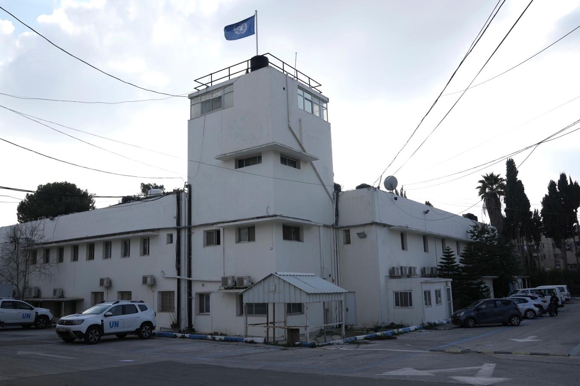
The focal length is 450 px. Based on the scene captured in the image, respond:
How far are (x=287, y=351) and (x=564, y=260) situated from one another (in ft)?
207

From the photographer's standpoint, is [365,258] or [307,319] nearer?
[307,319]

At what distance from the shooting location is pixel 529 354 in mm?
14219

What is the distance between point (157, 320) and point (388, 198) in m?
15.7

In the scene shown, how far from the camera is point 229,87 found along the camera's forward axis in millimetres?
25797

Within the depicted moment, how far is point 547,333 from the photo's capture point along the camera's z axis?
20344 mm

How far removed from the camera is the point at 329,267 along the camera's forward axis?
86.6 feet

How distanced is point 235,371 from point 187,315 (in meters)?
13.5

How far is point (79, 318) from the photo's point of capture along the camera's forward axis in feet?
63.4

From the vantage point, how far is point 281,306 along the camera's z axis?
2214 centimetres

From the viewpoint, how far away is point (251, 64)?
25953 mm

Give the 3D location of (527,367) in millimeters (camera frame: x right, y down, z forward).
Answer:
(6108, 4506, 11641)

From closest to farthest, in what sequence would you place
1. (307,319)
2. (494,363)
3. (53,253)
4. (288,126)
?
(494,363) → (307,319) → (288,126) → (53,253)

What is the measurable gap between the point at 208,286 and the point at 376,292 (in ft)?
30.7

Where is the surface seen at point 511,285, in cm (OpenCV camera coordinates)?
(2203, 924, 4506)

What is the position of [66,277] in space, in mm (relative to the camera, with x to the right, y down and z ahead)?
(-15934, 6030, 32219)

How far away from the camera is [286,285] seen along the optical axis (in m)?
19.0

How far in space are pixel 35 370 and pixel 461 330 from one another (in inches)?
758

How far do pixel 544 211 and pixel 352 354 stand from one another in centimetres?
6294

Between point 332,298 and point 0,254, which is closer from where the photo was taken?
point 332,298

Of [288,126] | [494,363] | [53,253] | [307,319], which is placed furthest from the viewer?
[53,253]

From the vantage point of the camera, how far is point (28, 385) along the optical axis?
10031 mm

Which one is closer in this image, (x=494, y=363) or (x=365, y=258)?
(x=494, y=363)
